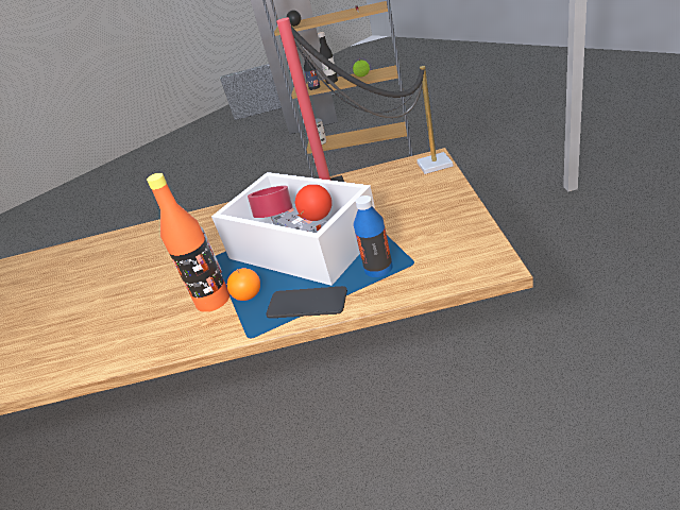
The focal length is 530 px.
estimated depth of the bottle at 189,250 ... 1.03 m.
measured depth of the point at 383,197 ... 1.34 m.
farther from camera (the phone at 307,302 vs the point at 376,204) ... The point at 376,204.
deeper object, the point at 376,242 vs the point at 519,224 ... The point at 519,224.
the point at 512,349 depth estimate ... 1.81 m.
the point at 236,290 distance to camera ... 1.08 m.
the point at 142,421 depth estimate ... 1.91 m.
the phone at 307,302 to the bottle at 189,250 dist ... 0.25 m.
